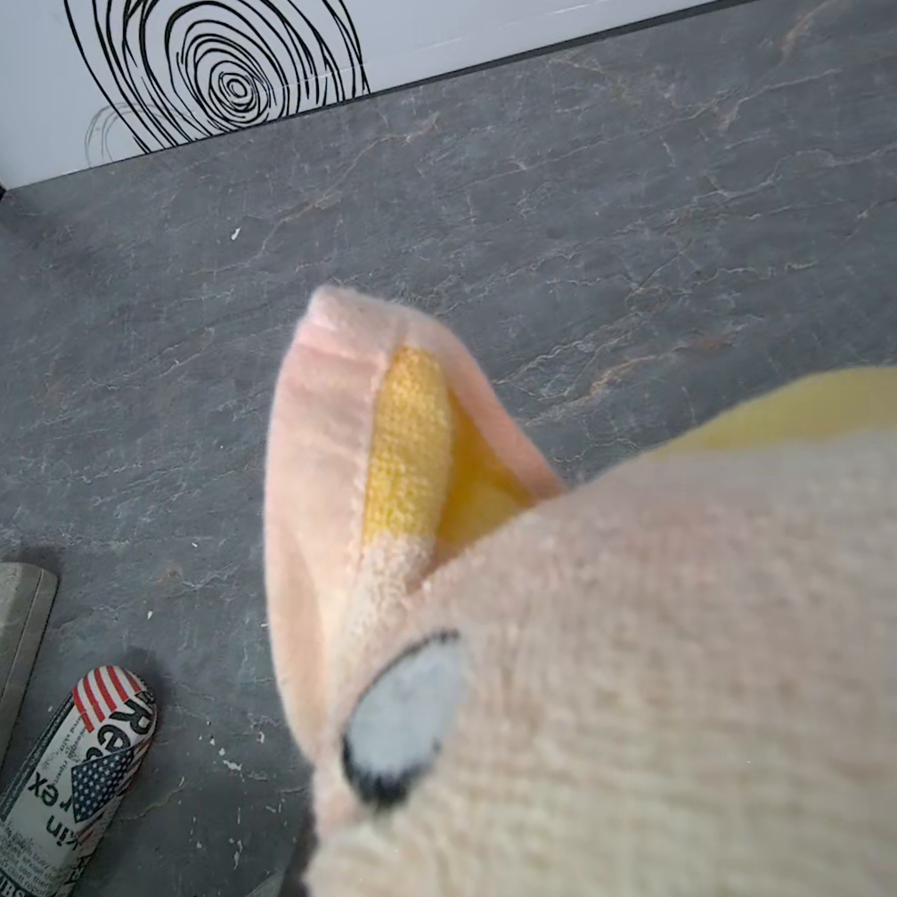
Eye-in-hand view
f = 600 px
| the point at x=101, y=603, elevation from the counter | 0.000 m |
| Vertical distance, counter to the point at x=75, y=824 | 0.027 m |
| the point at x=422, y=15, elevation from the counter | 0.031 m |
